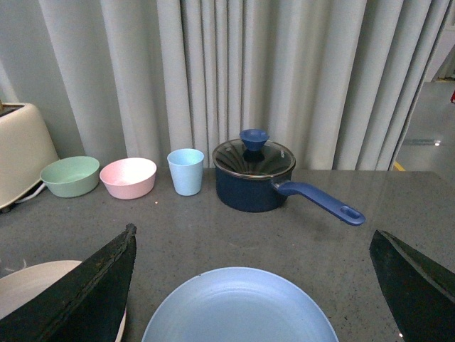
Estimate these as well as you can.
### If the camera pans left, will the beige plate at pixel (35,286) drift toward the middle of the frame?
a) no b) yes
b)

### When adding a border on one side to centre the beige plate at pixel (35,286), which side is left without a border, right or left?
a) left b) right
b)

